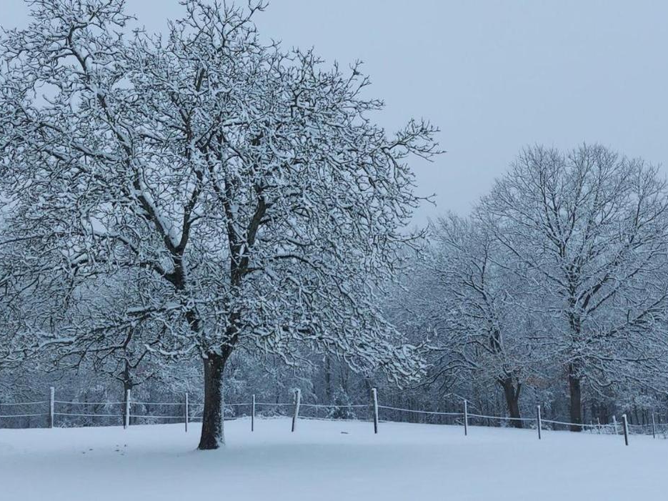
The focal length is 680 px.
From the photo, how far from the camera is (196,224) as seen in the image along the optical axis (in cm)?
1526

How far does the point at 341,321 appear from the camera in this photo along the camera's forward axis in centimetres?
1341

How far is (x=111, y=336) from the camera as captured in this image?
45.9 feet

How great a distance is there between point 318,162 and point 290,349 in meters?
3.87

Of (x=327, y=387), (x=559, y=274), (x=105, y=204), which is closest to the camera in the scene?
(x=105, y=204)

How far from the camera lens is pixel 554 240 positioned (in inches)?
1093

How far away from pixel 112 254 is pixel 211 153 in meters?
2.61

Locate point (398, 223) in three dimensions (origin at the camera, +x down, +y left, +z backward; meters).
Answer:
(-0.59, -1.41, -14.88)

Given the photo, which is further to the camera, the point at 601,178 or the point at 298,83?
the point at 601,178

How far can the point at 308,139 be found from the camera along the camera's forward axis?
1323 centimetres

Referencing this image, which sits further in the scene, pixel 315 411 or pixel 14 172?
pixel 315 411

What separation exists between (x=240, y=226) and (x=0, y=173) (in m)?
5.03

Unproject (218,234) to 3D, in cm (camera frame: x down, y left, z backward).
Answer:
(-35, 255, -1522)

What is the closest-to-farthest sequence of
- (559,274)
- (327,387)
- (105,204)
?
(105,204), (559,274), (327,387)

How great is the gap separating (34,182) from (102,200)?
2.10 m

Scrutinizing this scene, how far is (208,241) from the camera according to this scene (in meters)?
16.0

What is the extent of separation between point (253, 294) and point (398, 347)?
3.26 meters

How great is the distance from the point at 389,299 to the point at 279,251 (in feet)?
58.6

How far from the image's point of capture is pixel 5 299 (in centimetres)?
1594

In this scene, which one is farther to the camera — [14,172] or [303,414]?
[303,414]

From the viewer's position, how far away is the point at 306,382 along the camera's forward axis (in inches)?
1671

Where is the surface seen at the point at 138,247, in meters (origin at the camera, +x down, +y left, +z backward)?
(-0.05, 3.63, -12.77)

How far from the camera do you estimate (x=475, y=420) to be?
1673 inches
